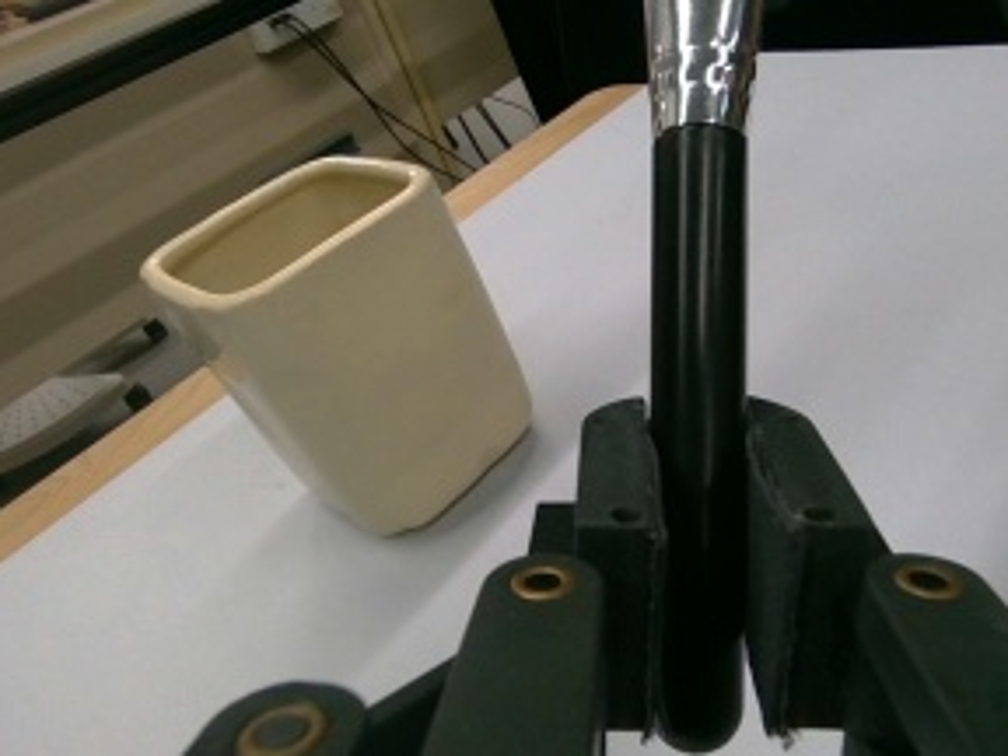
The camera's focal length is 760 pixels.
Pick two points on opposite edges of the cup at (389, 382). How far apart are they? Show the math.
Physical size ≈ 12.8 cm
Opposite edges: (260, 190), (462, 492)
Size in pixels = √((462 - 260)² + (492 - 190)²) = 363 px
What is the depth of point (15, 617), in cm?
30.3
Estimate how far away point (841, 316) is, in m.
0.30
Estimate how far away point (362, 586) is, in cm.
26.4
